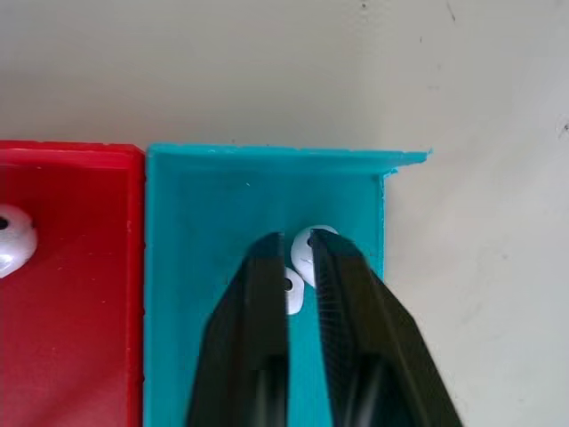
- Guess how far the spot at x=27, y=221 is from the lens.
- about 9.9 cm
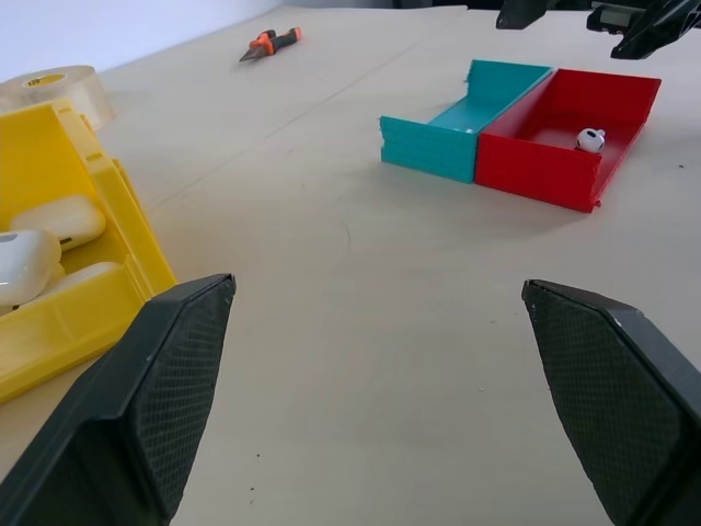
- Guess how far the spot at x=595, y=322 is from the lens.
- about 7.3 cm
